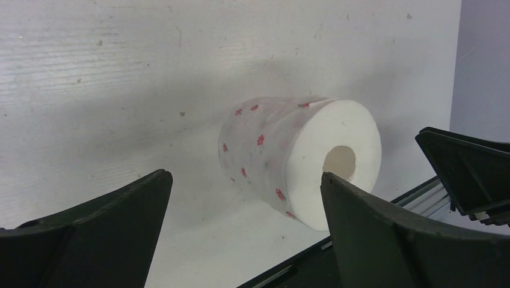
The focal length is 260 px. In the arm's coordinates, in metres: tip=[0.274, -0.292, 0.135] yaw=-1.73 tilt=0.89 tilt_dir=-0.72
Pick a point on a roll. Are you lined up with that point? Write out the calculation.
Roll: pixel (291, 138)
Spot straight below the gripper: (179, 146)
Offset right in the picture ≈ 0.048 m
Offset up in the picture ≈ 0.018 m
Picture right, in the arm's axes = (cos(yaw), sin(yaw)) = (cos(-1.73), sin(-1.73)) = (-0.159, -0.987)
Picture up, in the arm's axes = (-sin(yaw), cos(yaw)) = (0.987, -0.159)
Move = offset right · picture right + offset up · picture up = 0.048 · (-0.159, -0.987) + 0.018 · (0.987, -0.159) = (0.010, -0.050) m
New position = tip + move = (0.274, -0.292) + (0.010, -0.050) = (0.284, -0.342) m
Distance to move = √(0.010² + (-0.050)²) = 0.051 m
Lined up (within 0.02 m)? 0.051 ≥ 0.02, so no
